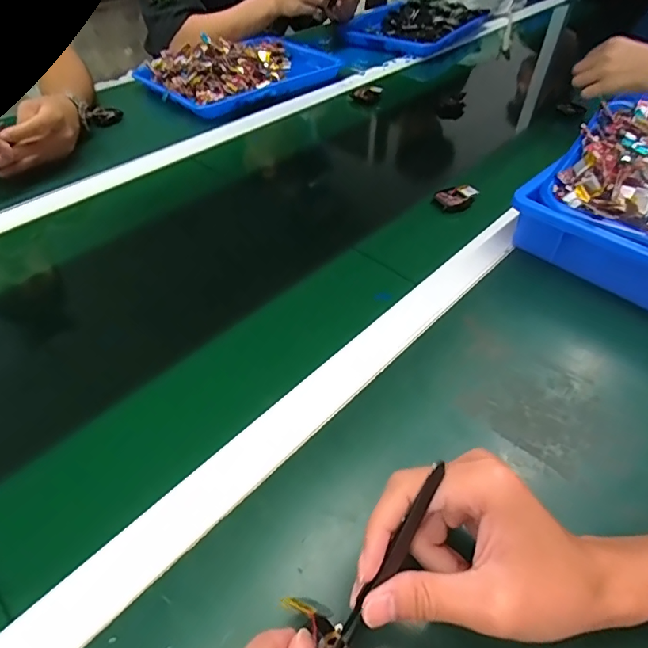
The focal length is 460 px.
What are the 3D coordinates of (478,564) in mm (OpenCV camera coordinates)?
(76, 119, 227)

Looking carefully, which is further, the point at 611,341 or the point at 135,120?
the point at 135,120

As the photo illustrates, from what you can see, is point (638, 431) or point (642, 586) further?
point (638, 431)

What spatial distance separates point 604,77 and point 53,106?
0.75 meters

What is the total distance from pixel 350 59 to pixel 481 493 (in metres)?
1.03

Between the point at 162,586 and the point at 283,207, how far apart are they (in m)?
1.16

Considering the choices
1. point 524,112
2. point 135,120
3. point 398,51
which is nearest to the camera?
point 135,120

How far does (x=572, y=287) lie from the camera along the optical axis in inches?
18.98

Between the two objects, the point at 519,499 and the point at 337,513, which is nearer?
the point at 519,499

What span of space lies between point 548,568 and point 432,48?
38.33 inches

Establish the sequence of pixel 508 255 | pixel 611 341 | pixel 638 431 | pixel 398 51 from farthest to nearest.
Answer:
pixel 398 51, pixel 508 255, pixel 611 341, pixel 638 431

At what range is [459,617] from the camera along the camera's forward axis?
0.22m

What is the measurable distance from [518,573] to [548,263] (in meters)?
0.36

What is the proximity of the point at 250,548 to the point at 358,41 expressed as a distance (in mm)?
1052

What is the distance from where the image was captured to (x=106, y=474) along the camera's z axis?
0.37 metres

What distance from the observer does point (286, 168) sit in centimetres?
128.3

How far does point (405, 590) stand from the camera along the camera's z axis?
0.744ft

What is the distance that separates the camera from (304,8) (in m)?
0.90

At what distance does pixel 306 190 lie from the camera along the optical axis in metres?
1.35

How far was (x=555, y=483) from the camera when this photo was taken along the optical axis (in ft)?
1.09

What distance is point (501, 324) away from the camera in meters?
0.44

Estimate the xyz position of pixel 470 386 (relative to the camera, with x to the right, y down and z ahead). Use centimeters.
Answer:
(12.3, 5.3, 38.7)

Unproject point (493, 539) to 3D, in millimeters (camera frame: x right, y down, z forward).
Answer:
(83, 105, 224)
